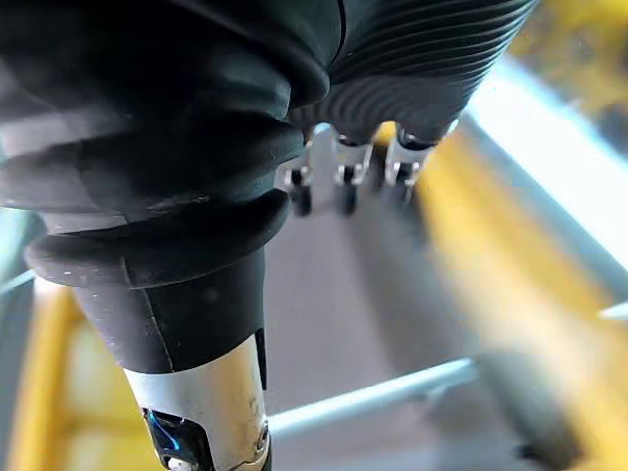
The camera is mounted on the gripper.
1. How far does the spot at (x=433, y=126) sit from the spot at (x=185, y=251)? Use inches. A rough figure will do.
4 inches
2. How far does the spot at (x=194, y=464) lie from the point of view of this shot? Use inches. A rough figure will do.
4 inches
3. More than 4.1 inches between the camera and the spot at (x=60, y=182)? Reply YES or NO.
NO
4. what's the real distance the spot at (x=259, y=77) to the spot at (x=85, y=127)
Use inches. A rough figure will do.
1 inch
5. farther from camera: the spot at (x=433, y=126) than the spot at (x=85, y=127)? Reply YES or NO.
YES
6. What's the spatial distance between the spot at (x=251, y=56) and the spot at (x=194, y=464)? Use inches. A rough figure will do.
4 inches
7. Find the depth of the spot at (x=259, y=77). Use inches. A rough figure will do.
2 inches
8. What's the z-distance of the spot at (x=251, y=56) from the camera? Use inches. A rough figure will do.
2 inches
